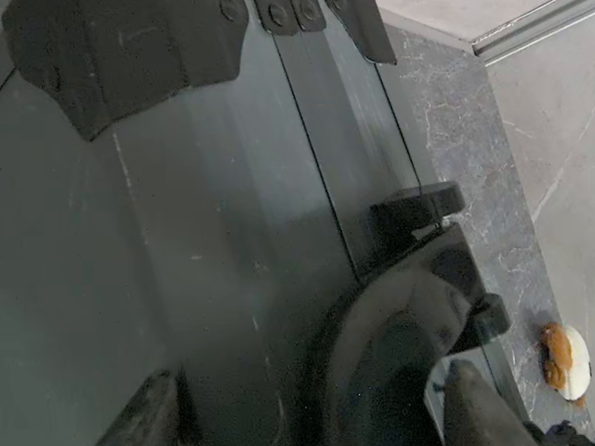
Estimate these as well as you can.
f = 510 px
> Are the camera and the surface at (511, 221) separated by more than 100 centimeters?
no
> Can you tell me which is farther away, the surface at (473, 218) or the surface at (136, 233)? Reply in plain English.
When the surface at (473, 218) and the surface at (136, 233) are compared by camera distance, the farther is the surface at (473, 218).
> Which is closer: the surface at (353, 86), the surface at (202, 253)? Reply in plain English.
Comparing the surface at (353, 86) with the surface at (202, 253), the nearer to the camera is the surface at (202, 253).
> How far into the scene is the surface at (187, 221), counting from the camera? Reply in plain English.
From the lens, the surface at (187, 221) is about 9.4 centimeters away.
